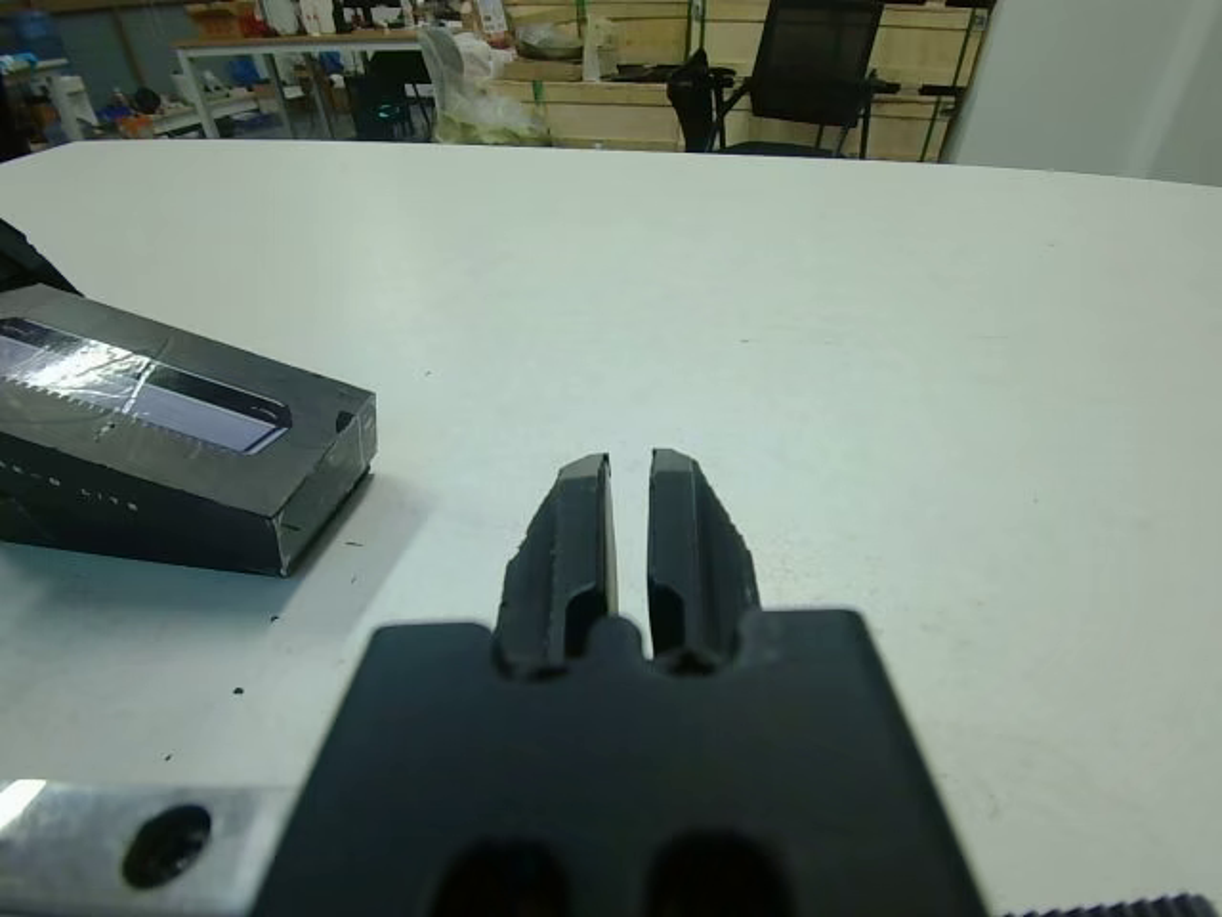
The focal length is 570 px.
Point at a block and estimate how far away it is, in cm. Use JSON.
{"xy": [165, 444], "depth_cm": 14.6}
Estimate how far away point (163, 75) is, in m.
3.362
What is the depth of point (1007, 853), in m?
0.106
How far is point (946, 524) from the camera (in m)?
0.173
